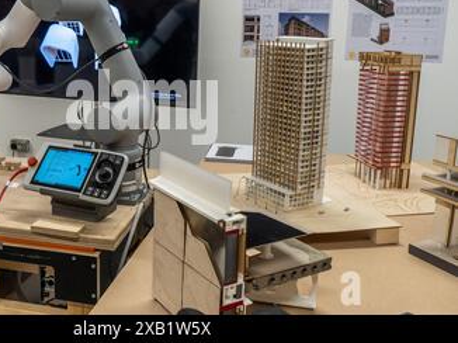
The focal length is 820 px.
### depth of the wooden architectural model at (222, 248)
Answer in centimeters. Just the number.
210

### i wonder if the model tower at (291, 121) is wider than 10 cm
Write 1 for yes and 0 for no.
1

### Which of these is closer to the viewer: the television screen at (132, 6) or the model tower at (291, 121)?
model tower

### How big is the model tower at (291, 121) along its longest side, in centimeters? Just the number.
59

